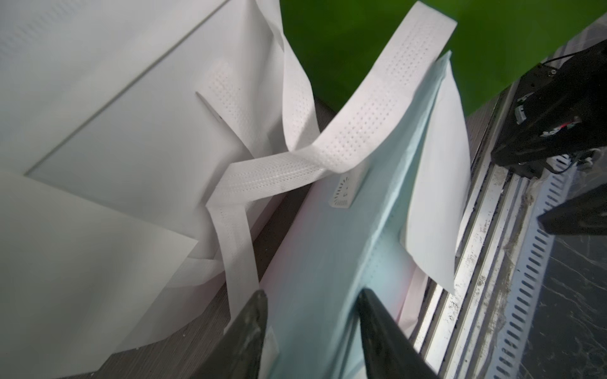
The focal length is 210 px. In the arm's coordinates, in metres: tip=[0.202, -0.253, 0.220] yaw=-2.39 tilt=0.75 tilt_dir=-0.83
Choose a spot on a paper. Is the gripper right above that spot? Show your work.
Paper: pixel (89, 263)
Spot straight below the gripper: (308, 265)
Error right in the image ~ -0.108 m
Error up in the image ~ 0.015 m
Image right, in the arm's axes = (cos(yaw), sin(yaw)) = (cos(-2.39), sin(-2.39)) = (-0.731, -0.683)
Image up, in the arm's axes = (-sin(yaw), cos(yaw)) = (0.683, -0.731)
Move = error right * image right + error up * image up = -0.108 * (-0.731, -0.683) + 0.015 * (0.683, -0.731) = (0.089, 0.063) m
Target = tip + move = (0.202, -0.253) + (0.089, 0.063) = (0.291, -0.190) m
Length of the move = sqrt(0.089**2 + 0.063**2) = 0.109 m
Lined up (within 0.02 m)? 0.109 >= 0.02, so no
